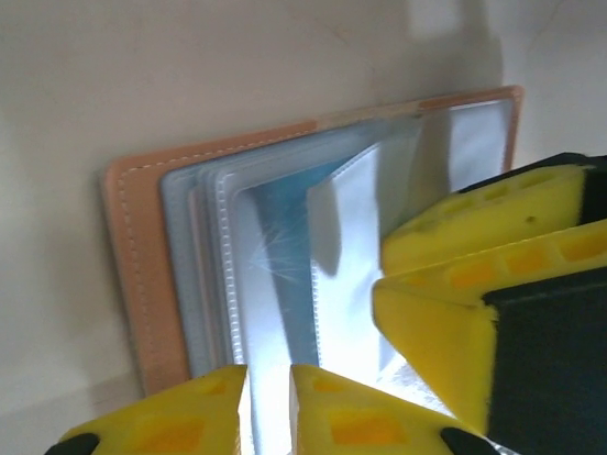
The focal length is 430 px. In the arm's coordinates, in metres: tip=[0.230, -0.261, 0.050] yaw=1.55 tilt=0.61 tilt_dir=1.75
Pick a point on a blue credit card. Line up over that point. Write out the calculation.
Blue credit card: pixel (289, 248)
Spot straight below the gripper: (220, 339)
Gap right in the picture ≈ 0.022 m
Gap up in the picture ≈ 0.020 m
Picture right, in the arm's axes = (cos(yaw), sin(yaw)) = (cos(1.55), sin(1.55)) = (0.021, 1.000)
Picture up, in the arm's axes = (-sin(yaw), cos(yaw)) = (-1.000, 0.021)
Move = gap right × picture right + gap up × picture up = 0.022 × (0.021, 1.000) + 0.020 × (-1.000, 0.021) = (-0.020, 0.022) m
Goal = tip + move = (0.230, -0.261) + (-0.020, 0.022) = (0.210, -0.239) m
Length of the move = √((-0.020)² + 0.022²) = 0.030 m
Lined up to begin with (within 0.02 m)? 0.030 ≥ 0.02, so no
